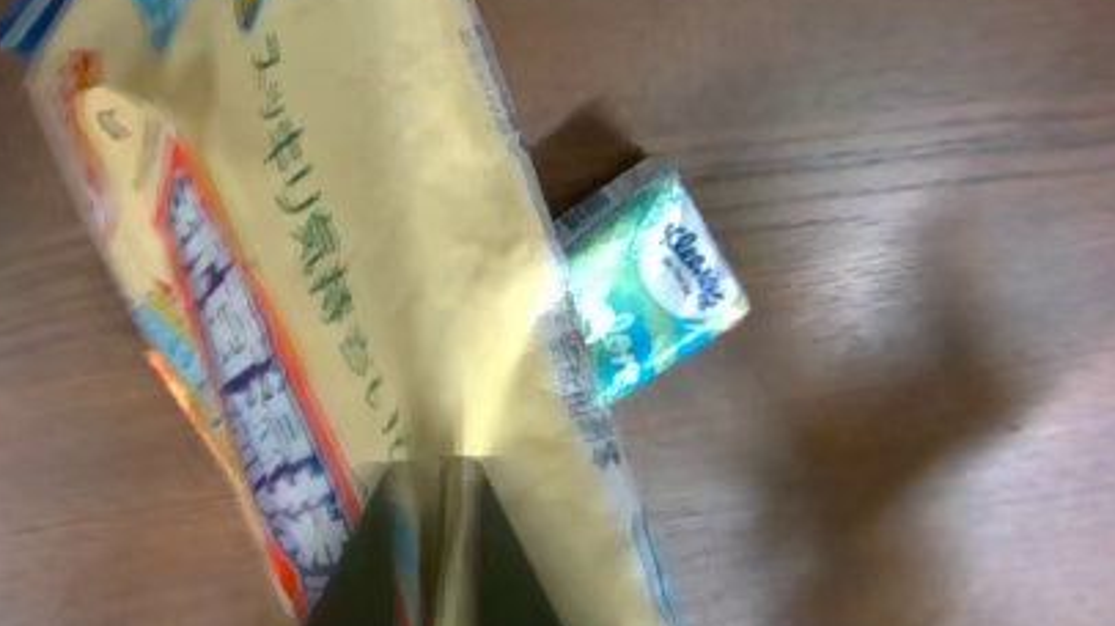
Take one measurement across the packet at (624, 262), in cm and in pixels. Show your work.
Actual size ≈ 5.5 cm
Opposite edges: (588, 199), (679, 359)
Apparent size = √((679 - 588)² + (359 - 199)²) = 184 px
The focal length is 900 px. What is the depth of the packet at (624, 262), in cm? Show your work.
Distance from the camera = focal length × actual size / apparent size = 900 × 5.5 / 184 = 26.9 cm
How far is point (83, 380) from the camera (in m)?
0.279
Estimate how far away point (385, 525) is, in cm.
7.8
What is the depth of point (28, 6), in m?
0.241
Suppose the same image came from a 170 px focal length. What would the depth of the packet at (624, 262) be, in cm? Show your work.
Distance from the camera = focal length × actual size / apparent size = 170 × 5.5 / 184 = 5.1 cm
